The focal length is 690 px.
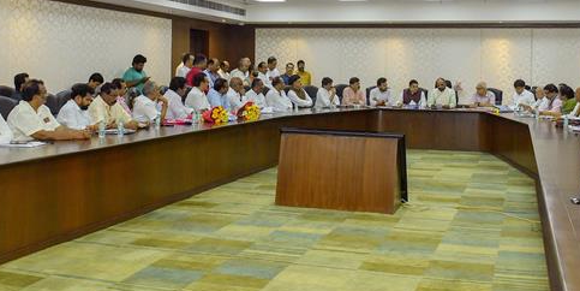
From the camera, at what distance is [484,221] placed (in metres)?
6.03

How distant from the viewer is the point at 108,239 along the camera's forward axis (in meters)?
5.33

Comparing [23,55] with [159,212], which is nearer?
[159,212]

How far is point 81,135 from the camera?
5906mm

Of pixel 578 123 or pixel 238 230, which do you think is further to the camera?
pixel 578 123

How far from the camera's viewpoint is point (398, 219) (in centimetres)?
614

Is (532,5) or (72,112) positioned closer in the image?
(72,112)

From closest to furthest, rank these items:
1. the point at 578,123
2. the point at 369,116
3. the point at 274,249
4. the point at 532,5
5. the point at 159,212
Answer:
the point at 274,249 < the point at 159,212 < the point at 578,123 < the point at 369,116 < the point at 532,5

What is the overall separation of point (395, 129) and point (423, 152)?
3.13ft

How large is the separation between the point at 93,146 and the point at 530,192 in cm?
469

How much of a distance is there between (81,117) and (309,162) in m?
2.44

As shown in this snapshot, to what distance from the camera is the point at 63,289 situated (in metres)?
4.14

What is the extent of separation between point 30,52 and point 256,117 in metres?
4.69

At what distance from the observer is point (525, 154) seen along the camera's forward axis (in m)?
8.77

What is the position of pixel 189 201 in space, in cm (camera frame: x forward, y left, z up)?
(689, 99, -55)

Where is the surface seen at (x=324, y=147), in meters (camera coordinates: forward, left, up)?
(6.62, -0.33, -0.02)

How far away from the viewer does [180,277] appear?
4.38 meters

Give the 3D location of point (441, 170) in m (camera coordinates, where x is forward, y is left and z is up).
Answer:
(9.42, -2.08, -0.34)

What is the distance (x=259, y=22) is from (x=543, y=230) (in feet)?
43.5

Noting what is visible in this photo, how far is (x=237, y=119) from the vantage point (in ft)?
28.5

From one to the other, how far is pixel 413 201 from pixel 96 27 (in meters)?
8.16

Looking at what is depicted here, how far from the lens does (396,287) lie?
415 cm

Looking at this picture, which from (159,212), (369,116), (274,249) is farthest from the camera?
(369,116)
